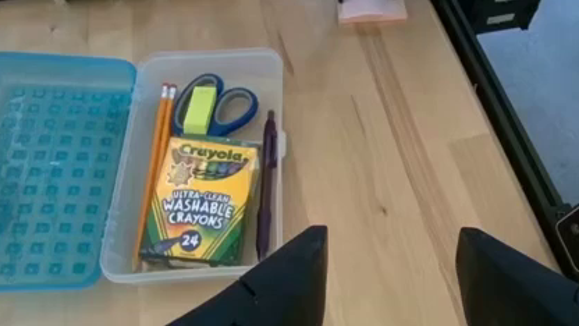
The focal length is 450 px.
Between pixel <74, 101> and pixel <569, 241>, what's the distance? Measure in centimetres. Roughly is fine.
46 cm.
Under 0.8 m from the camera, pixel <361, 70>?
Yes.
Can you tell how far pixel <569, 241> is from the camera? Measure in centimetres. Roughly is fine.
32 cm.
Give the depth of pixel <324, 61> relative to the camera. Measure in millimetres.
469 mm.
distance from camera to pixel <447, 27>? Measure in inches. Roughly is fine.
19 in.
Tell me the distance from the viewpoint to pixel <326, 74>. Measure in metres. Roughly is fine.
0.46 m.
